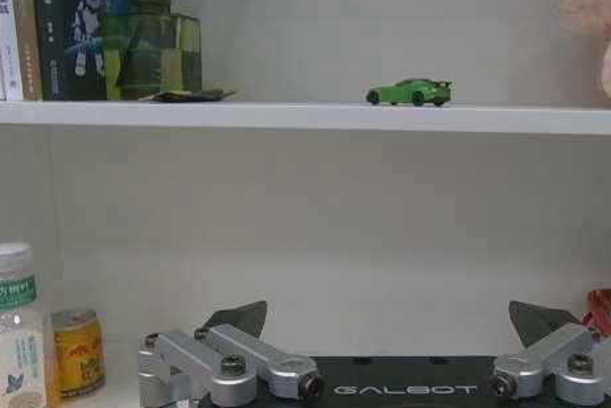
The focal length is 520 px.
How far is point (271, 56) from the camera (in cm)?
65.0
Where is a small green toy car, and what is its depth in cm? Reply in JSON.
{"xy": [411, 91], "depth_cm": 46.5}
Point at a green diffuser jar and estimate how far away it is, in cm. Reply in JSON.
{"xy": [151, 45], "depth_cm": 53.5}
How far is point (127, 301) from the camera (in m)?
0.732
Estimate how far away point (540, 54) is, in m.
0.621
